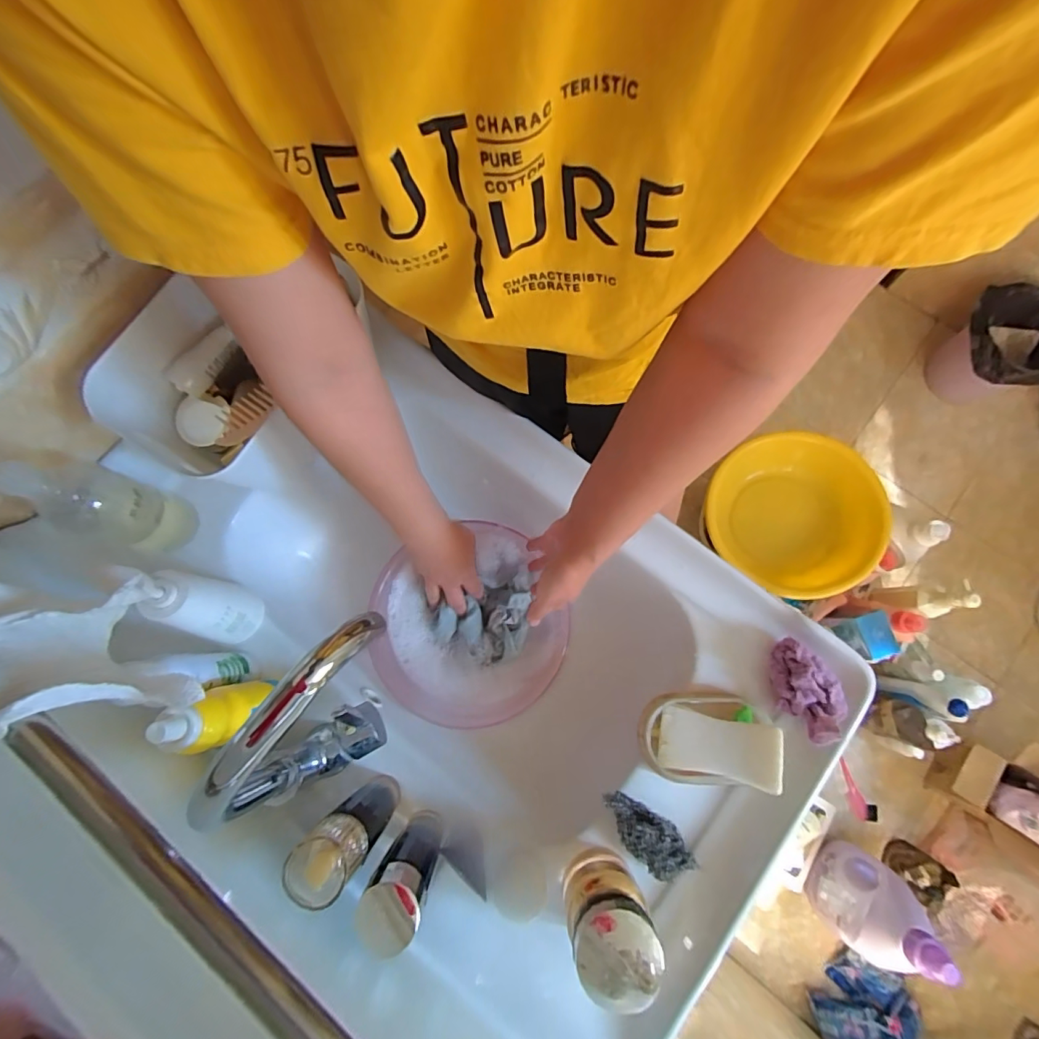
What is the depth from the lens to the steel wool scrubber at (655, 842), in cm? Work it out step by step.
Edge pixels: (607, 794), (685, 872)
Real span across the line of sight ≈ 10.7 cm
Span in the image = sqrt((685 - 607)^2 + (872 - 794)^2) = 110 px
Focal length ≈ 480 px
Distance = focal length * real span / span in the image = 480 * 10.7 / 110 = 46.7 cm
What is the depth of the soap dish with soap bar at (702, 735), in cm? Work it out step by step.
Edge pixels: (638, 728), (783, 748)
Real span across the line of sight ≈ 14.2 cm
Span in the image = sqrt((783 - 638)^2 + (748 - 728)^2) = 146 px
Distance = focal length * real span / span in the image = 480 * 14.2 / 146 = 46.7 cm
